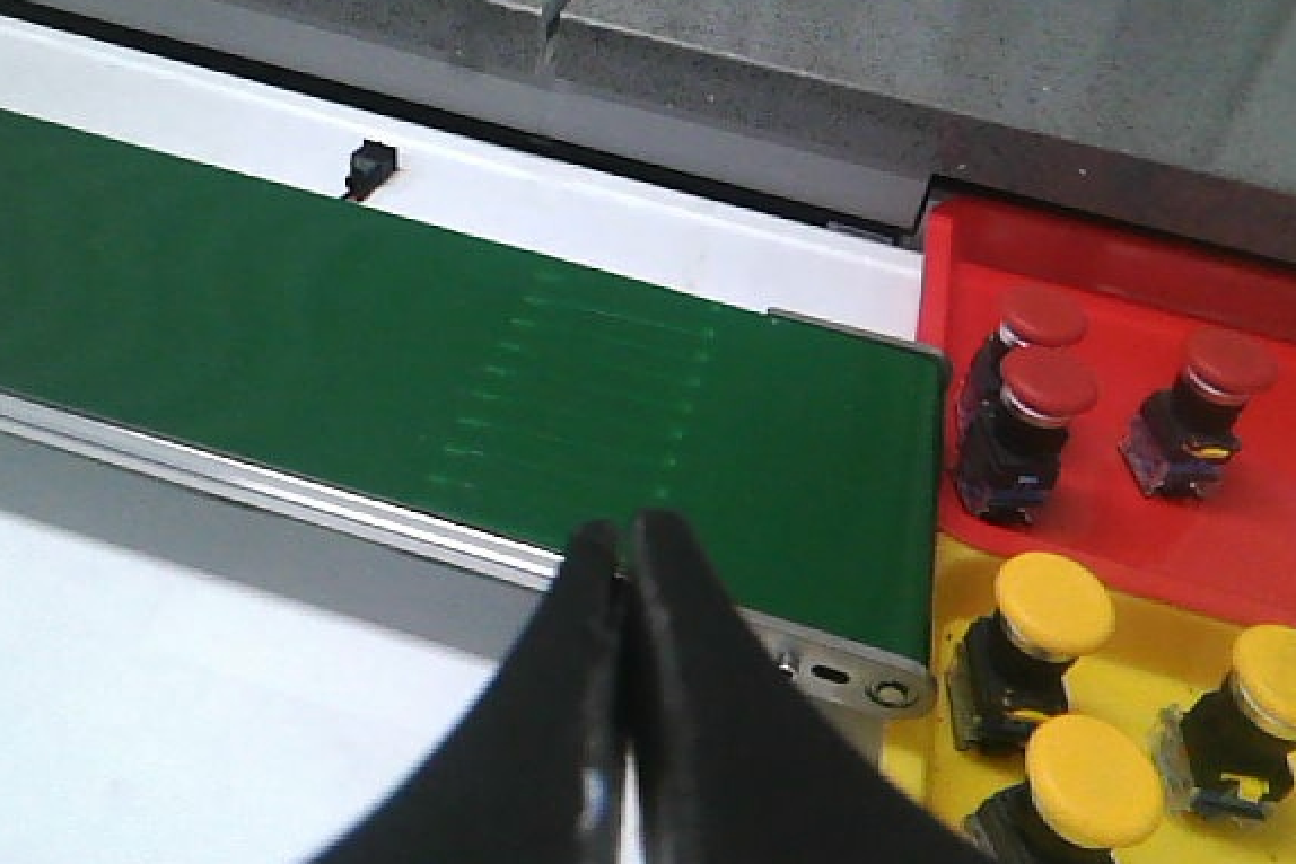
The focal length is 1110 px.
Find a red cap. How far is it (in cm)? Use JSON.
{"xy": [1046, 316], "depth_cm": 47.5}
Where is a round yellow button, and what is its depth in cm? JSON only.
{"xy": [1096, 795], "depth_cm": 31.4}
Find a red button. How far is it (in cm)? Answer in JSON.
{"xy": [1227, 362], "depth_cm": 46.6}
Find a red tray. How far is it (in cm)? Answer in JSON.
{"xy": [1256, 553], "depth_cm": 48.5}
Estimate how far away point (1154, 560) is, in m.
0.476
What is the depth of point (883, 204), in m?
0.632
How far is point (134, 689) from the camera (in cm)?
38.6
